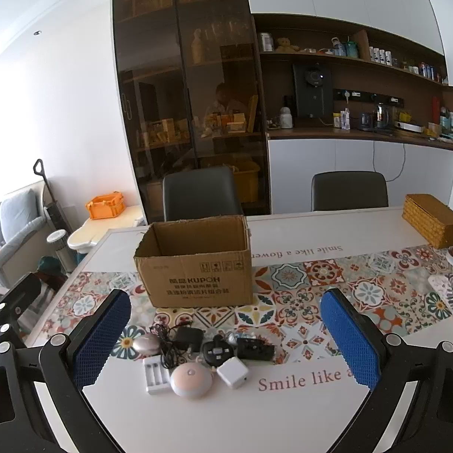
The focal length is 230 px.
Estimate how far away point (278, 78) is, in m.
1.303
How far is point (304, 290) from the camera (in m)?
0.498
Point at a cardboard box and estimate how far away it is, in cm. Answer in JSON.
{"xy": [196, 267], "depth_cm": 42.5}
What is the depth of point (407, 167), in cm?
108.8
